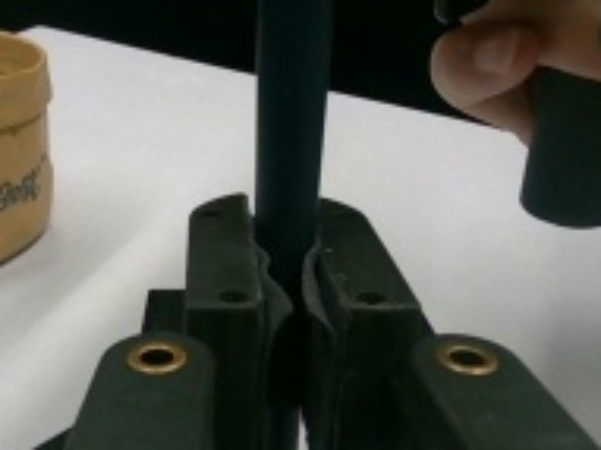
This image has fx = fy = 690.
1. How much is the distance from the point at x=445, y=247 to the point at x=209, y=86?
A) 12.7 centimeters
B) 23.8 centimeters
C) 6.8 centimeters
B
2. Please report the distance between the lens and the point at x=555, y=168.
A) 35.1 centimeters
B) 8.4 centimeters
C) 17.1 centimeters
D) 4.1 centimeters
C
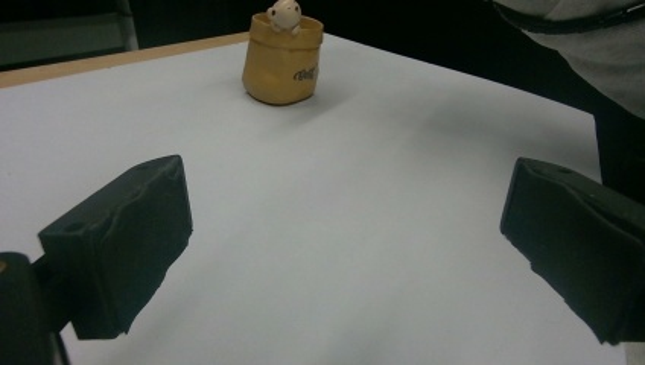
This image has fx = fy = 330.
3. How much is the distance from the point at x=251, y=286 to the point at x=502, y=148?
A) 30.0 centimeters
B) 17.2 centimeters
A
4. Please report the distance between the lens and the point at x=251, y=286.
A) 7.0 centimeters
B) 11.1 centimeters
C) 17.4 centimeters
D) 27.5 centimeters
C
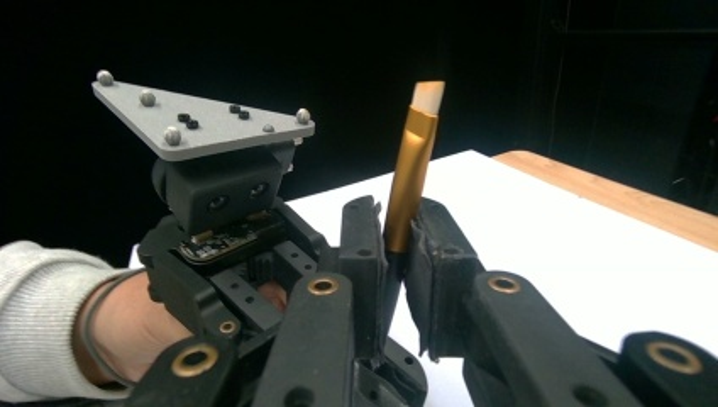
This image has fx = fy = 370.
5. How much is the distance from the point at x=488, y=34 to the point at x=703, y=122?
A) 76.3 centimeters
B) 48.3 centimeters
A
6. Please report the distance between the lens and the point at x=488, y=34.
A) 128.2 centimeters
B) 80.4 centimeters
A
